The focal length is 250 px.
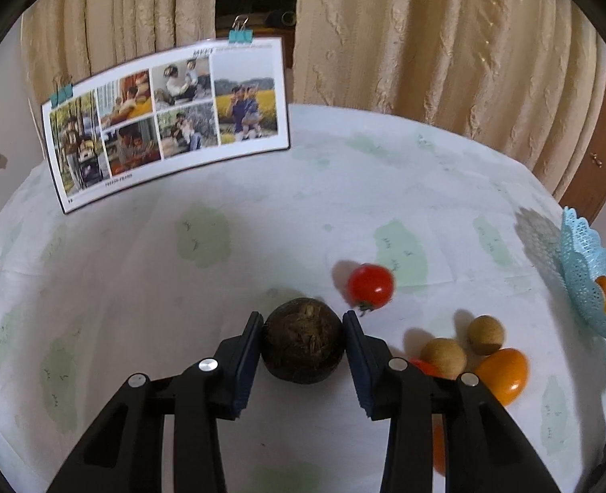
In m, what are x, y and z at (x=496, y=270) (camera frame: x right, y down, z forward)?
(0.181, 0.021, 0.177)

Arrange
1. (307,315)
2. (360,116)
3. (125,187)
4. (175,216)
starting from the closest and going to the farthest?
(307,315) → (175,216) → (125,187) → (360,116)

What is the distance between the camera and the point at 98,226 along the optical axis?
182 mm

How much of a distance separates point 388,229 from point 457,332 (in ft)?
0.33

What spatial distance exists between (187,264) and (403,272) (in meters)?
0.16

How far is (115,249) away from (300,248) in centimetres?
15.8

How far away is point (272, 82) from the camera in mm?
234

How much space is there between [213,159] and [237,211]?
96mm

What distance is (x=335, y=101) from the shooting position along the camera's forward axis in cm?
54.5

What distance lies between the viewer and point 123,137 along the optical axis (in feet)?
0.63

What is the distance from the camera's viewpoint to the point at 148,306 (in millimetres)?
136

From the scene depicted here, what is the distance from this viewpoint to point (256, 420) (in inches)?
3.92

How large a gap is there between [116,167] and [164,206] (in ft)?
0.30

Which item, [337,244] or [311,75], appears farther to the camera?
[311,75]

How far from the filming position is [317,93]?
1.744ft

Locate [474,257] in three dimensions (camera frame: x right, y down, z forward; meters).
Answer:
(0.157, 0.009, 0.186)

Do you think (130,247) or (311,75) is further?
(311,75)

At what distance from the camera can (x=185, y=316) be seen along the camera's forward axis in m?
0.14

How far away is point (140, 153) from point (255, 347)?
24.2 cm

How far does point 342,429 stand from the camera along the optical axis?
9.9 cm

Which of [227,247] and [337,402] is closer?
[337,402]

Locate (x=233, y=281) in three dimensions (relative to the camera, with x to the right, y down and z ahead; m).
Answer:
(-0.046, 0.023, 0.155)

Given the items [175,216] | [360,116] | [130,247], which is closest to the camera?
[130,247]
